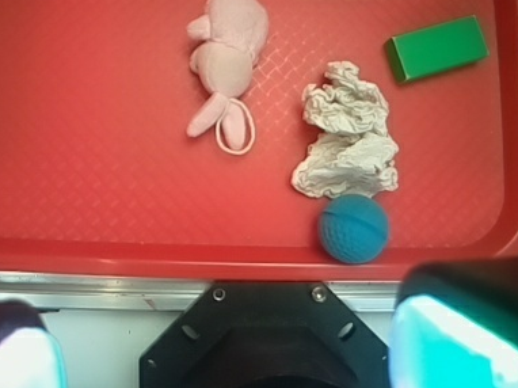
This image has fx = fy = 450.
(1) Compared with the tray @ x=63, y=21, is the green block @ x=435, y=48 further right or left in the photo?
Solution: right
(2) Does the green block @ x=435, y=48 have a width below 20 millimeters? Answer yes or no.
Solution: no
